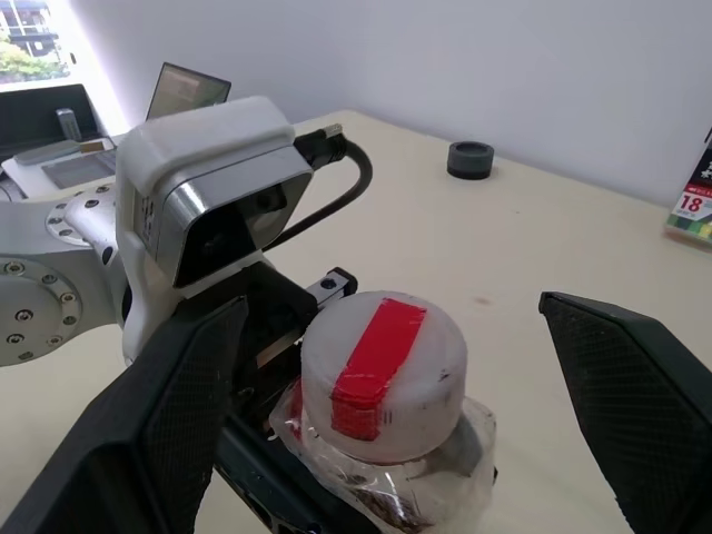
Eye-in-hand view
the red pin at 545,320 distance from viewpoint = not visible
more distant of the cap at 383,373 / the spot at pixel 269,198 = the spot at pixel 269,198
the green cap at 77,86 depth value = not found
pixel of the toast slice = not in this picture
